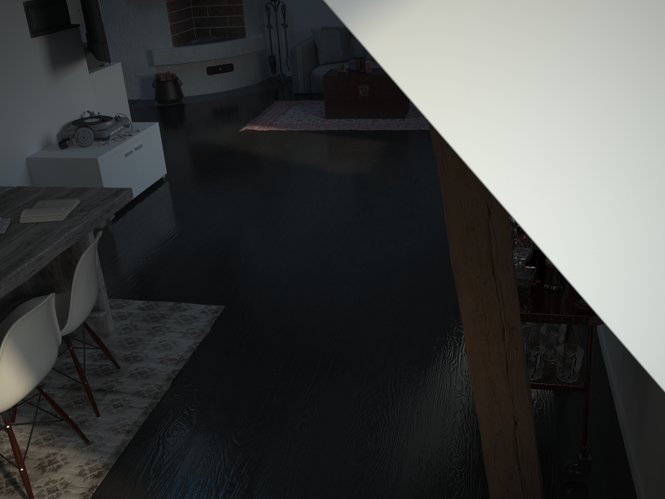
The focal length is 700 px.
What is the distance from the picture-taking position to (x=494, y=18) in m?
0.75

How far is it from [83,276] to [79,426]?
27.1 inches

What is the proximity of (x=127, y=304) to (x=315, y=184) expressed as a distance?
230 centimetres

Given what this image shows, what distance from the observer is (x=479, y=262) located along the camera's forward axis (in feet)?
5.73

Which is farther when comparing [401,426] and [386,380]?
[386,380]

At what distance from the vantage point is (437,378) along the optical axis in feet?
10.8

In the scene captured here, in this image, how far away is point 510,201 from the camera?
83 cm

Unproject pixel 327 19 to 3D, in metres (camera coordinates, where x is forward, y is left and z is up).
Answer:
(10.22, 0.07, 3.33)

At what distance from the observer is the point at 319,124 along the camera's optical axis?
25.8 ft

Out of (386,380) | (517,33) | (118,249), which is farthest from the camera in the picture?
(118,249)

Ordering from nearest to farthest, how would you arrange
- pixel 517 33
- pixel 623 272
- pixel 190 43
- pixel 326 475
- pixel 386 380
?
pixel 517 33, pixel 623 272, pixel 326 475, pixel 386 380, pixel 190 43

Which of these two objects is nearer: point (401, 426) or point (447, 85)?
point (447, 85)

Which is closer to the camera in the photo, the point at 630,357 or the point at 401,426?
the point at 630,357

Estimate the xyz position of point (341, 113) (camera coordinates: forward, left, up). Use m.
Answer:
(8.01, -0.10, 1.55)

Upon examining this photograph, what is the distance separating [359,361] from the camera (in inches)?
136

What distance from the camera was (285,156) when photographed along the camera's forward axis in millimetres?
6804

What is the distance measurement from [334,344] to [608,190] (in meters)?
2.89

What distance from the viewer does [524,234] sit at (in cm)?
288

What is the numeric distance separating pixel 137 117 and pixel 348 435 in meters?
6.72

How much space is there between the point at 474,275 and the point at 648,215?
0.97 m

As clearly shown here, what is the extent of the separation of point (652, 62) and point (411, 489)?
7.22ft

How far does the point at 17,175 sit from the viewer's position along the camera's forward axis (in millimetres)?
5289

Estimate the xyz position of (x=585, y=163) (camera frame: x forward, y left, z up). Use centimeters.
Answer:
(79, -29, 10)
